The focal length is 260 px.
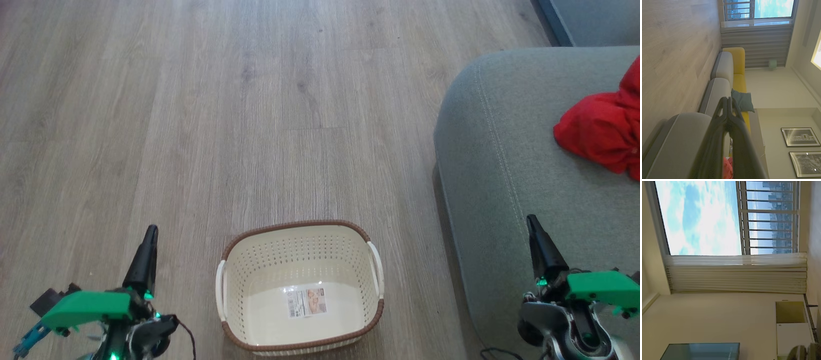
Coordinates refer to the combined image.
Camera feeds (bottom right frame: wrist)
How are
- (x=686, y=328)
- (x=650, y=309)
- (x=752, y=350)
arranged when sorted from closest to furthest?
(x=752, y=350), (x=686, y=328), (x=650, y=309)

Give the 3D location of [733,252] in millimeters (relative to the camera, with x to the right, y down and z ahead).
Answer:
(50, -260, 4221)

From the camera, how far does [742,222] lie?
13.380 ft

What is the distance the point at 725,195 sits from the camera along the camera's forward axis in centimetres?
405.7

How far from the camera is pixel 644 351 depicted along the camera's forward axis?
3.042 metres

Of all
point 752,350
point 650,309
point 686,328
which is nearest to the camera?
point 752,350

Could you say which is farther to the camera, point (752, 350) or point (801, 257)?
point (801, 257)

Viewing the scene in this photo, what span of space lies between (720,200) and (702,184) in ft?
1.055

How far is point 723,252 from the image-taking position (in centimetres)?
425.6

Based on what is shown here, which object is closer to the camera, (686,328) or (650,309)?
(686,328)

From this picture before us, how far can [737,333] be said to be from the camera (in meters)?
3.076

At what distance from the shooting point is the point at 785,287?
3897 millimetres

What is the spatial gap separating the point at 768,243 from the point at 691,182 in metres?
1.323

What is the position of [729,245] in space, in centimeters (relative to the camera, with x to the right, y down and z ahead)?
(-1.0, -36.7, 420.5)

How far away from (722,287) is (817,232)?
1784 mm

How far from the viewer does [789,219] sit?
3.897 meters

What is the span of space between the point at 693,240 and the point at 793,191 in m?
1.654

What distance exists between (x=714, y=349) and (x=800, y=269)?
1.775m

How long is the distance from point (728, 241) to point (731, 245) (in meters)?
0.069

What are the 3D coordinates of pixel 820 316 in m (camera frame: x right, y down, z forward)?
(0.916, 0.481, 2.628)

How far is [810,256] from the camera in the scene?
3.394 meters

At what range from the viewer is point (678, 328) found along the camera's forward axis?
11.097ft
